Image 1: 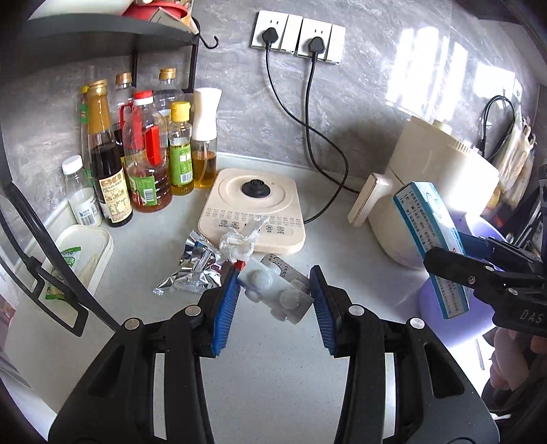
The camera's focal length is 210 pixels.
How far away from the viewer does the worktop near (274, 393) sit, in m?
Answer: Roughly 0.167 m
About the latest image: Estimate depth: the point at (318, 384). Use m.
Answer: Roughly 0.179 m
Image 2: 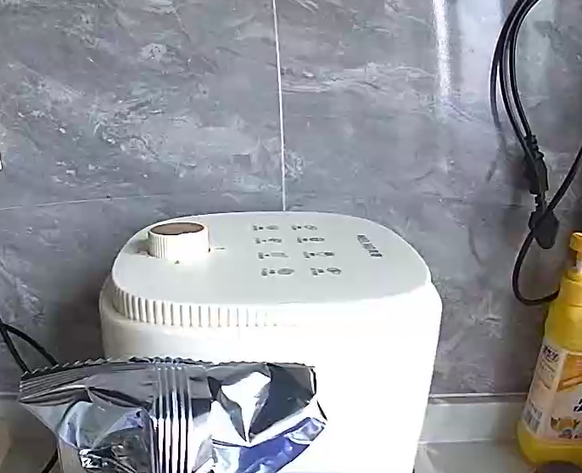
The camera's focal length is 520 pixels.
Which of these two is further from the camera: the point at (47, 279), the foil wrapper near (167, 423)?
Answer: The point at (47, 279)
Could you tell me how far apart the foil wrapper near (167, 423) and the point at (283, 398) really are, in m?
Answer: Roughly 0.032 m
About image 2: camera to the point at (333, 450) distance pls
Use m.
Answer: Roughly 0.256 m
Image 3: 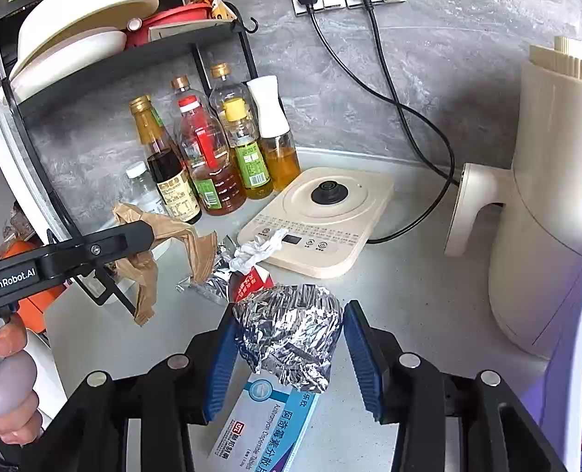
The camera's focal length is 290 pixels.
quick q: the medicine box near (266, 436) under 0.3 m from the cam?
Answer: Yes
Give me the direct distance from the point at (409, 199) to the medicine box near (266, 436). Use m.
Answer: Roughly 0.354 m
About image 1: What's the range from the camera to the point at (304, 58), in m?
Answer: Roughly 0.318 m
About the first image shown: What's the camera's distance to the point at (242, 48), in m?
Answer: Roughly 0.308 m
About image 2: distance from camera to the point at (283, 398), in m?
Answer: Roughly 0.133 m
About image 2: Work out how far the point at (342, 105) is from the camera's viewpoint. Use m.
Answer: Roughly 0.441 m
